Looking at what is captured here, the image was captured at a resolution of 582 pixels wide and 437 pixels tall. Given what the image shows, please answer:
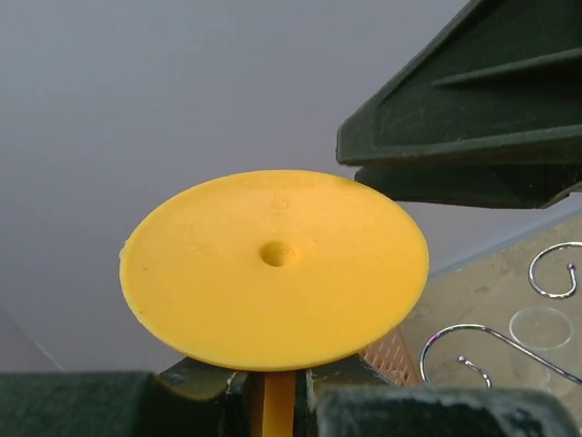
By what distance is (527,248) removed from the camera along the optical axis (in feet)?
2.44

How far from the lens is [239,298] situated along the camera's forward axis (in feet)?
0.31

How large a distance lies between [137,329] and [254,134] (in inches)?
16.50

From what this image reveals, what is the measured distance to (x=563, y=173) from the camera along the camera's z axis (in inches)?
5.83

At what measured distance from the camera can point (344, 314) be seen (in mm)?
90

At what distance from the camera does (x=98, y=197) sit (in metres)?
0.65

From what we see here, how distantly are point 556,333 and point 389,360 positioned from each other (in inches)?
7.85

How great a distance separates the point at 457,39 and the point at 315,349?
0.10 metres

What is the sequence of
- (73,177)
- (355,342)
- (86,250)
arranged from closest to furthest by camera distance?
(355,342) → (73,177) → (86,250)

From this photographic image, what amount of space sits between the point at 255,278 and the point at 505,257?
0.76 metres

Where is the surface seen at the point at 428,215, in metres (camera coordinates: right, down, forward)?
(0.248, -0.005, 0.742)

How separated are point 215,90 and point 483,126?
1.788 feet

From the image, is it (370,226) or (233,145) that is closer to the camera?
(370,226)

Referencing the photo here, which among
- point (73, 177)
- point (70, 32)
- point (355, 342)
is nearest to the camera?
point (355, 342)

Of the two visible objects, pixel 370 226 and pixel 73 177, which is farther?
pixel 73 177

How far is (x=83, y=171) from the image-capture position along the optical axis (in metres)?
0.63

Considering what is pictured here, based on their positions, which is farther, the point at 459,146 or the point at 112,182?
the point at 112,182

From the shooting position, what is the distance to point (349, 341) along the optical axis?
8.4 cm

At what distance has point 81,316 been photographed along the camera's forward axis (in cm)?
73.8

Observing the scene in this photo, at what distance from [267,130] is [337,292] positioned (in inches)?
22.63

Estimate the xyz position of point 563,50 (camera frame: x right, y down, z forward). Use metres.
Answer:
(0.075, -0.046, 0.111)

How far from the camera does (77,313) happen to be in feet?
2.41

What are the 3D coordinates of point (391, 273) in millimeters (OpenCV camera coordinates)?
(24, 13, 99)
